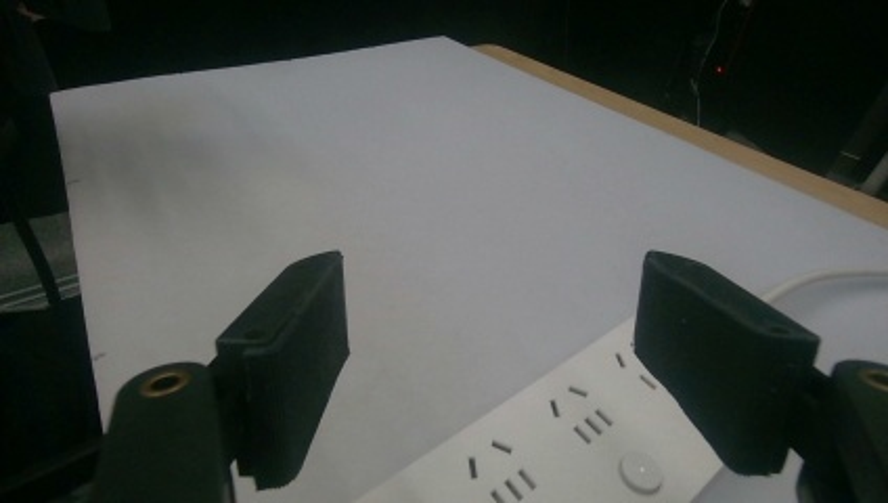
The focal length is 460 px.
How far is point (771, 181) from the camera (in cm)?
40.3
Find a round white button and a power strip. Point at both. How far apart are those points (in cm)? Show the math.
Round white button: at (639, 468), depth ~ 16.3 cm
Power strip: at (589, 439), depth ~ 17.2 cm
Offset in the image plane ~ 1.7 cm
Depth offset = 17.2 - 16.3 = 0.9 cm
Distance = sqrt(offset in the image plane**2 + depth offset**2) = sqrt(1.7**2 + 0.9**2) = 1.9 cm
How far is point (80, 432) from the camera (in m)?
0.202
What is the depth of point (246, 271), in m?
0.277
